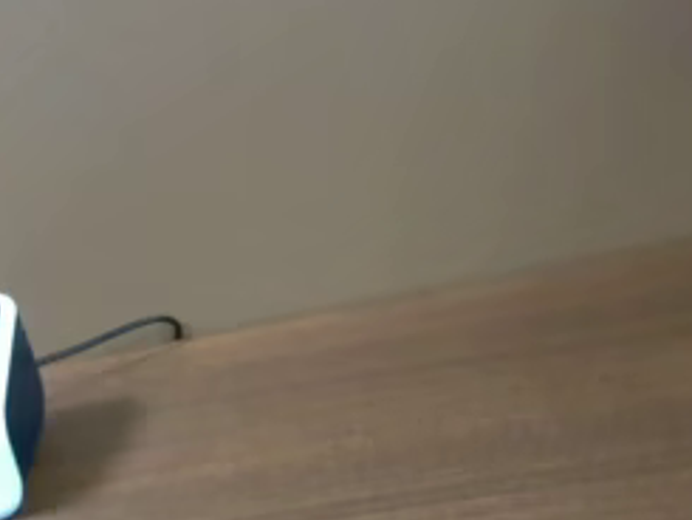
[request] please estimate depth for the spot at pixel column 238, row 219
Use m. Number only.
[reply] 0.603
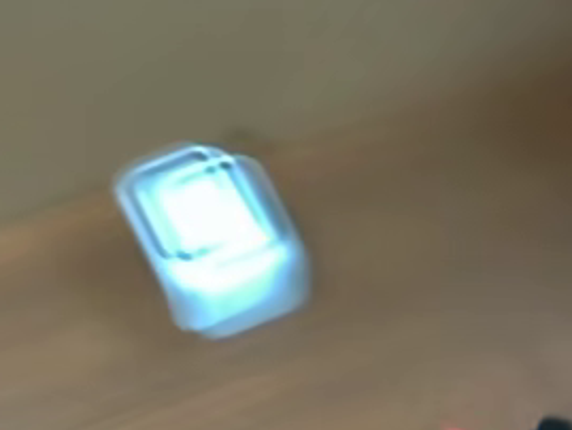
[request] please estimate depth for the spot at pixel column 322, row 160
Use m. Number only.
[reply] 0.710
